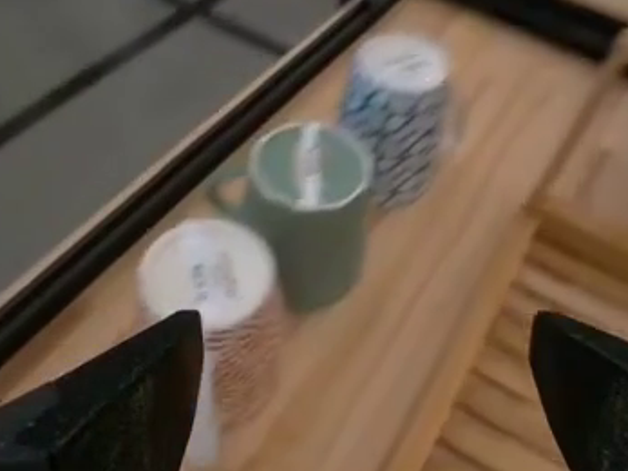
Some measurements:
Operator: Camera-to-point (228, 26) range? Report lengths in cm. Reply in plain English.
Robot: In camera coordinates, point (228, 26) has a depth of 196.9 cm.
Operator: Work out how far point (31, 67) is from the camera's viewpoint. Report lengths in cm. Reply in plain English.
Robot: Point (31, 67) lies at roughly 175.9 cm from the camera.
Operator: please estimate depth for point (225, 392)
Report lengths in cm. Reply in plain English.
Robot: In this image, the depth of point (225, 392) is roughly 29.3 cm.
